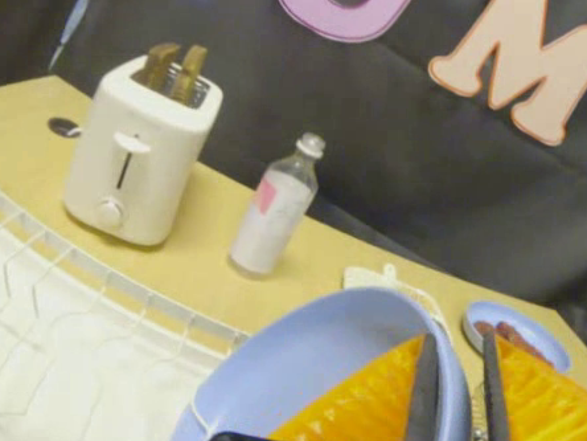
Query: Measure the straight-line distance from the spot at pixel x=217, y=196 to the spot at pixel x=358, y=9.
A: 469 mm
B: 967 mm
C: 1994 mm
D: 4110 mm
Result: A: 469 mm
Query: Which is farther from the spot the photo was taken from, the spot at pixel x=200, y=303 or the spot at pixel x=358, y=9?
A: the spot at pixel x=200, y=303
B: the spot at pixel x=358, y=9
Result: B: the spot at pixel x=358, y=9
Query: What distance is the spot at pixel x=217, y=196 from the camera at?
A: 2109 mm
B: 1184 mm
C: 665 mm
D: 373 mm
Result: C: 665 mm
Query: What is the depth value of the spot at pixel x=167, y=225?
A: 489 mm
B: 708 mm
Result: A: 489 mm
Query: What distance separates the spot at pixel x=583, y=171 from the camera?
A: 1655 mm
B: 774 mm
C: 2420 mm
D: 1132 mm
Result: B: 774 mm
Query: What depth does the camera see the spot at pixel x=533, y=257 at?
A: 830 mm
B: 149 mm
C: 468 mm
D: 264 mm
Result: A: 830 mm
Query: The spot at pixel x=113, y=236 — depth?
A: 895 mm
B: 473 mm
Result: B: 473 mm
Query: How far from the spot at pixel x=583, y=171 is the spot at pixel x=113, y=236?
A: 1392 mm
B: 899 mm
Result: B: 899 mm
